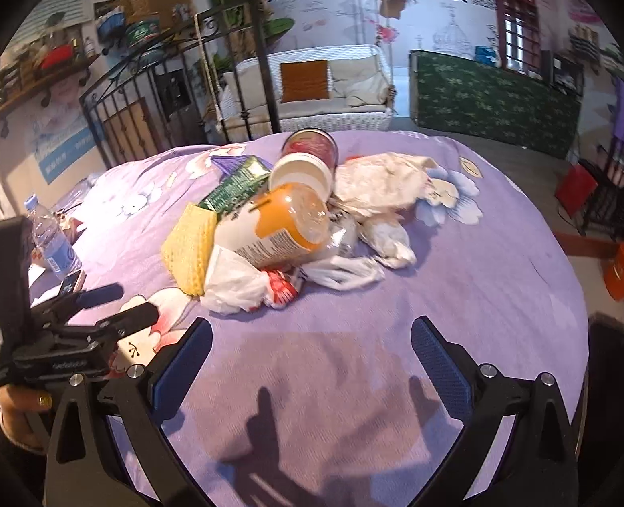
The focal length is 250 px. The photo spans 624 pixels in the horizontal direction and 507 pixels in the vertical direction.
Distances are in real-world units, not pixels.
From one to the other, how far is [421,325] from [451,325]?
11.1 centimetres

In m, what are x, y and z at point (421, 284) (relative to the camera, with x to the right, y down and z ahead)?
(0.106, 0.030, 0.220)

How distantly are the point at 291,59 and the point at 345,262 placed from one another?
6.300 feet

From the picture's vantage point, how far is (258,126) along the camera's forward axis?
1.338 m

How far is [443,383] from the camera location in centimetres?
7.3

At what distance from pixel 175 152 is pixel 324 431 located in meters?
0.743

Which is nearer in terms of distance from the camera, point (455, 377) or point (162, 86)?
point (455, 377)

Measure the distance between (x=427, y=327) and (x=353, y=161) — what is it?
259 millimetres

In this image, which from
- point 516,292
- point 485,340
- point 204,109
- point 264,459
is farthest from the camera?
point 204,109

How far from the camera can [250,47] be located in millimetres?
1588

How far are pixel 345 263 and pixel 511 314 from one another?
169mm

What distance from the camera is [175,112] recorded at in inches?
50.38

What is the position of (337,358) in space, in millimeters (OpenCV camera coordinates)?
(19, 79, 172)

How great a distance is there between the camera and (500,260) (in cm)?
21.5

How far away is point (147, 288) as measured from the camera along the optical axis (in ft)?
0.825

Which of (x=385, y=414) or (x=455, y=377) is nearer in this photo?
(x=455, y=377)

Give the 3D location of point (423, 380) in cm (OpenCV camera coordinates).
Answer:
(8.1, 9.3, 14.9)

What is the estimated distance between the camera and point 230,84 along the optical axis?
144.7cm

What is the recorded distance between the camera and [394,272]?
9.37 inches

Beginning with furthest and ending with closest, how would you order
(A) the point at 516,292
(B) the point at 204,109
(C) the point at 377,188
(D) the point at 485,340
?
(B) the point at 204,109 → (C) the point at 377,188 → (A) the point at 516,292 → (D) the point at 485,340

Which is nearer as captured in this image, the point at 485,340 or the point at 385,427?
the point at 385,427

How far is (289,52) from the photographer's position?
141.1cm

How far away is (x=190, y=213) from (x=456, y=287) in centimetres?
28.7
